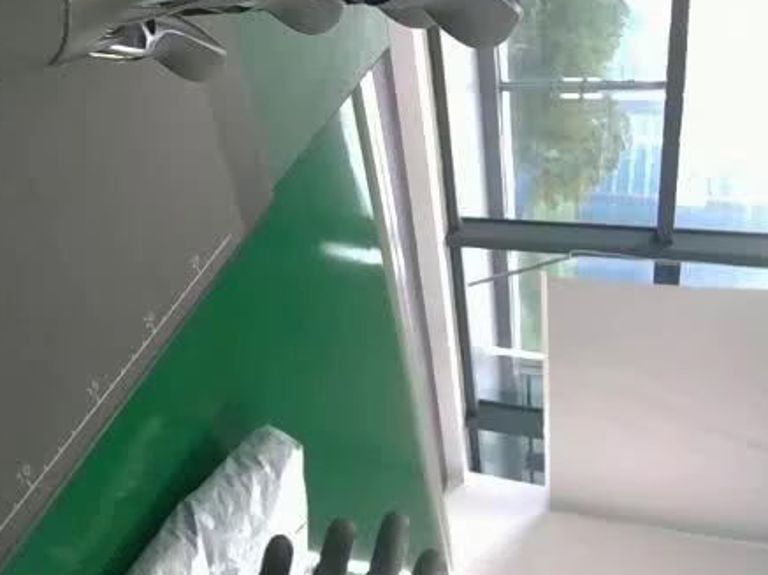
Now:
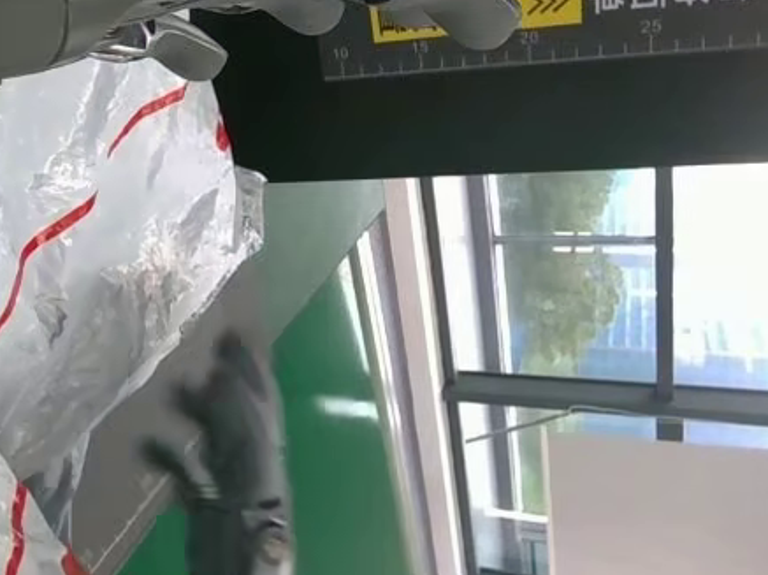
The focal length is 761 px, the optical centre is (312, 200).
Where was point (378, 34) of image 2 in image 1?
out of view
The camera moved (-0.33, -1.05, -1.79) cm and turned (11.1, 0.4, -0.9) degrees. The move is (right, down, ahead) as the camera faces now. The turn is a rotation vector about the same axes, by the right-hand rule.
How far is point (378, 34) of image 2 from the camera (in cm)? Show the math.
Same point in image 1: out of view, so can't triangulate
Estimated depth: about 33.7 cm
